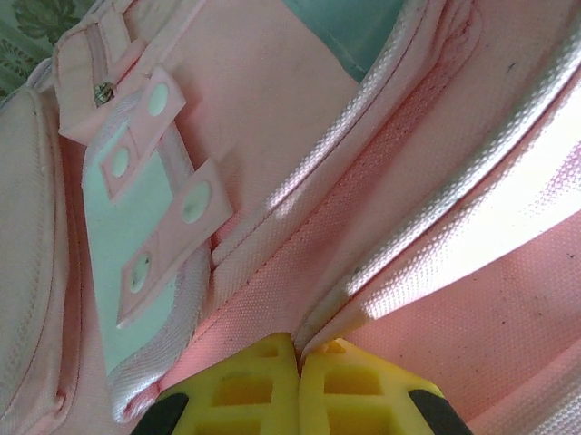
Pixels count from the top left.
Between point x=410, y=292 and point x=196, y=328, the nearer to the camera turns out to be point x=410, y=292.
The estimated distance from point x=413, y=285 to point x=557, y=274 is 3.8 cm.
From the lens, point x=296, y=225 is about 10.2 cm away.
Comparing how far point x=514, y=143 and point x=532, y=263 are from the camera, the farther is point x=532, y=263.
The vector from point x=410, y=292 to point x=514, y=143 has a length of 3.5 cm.
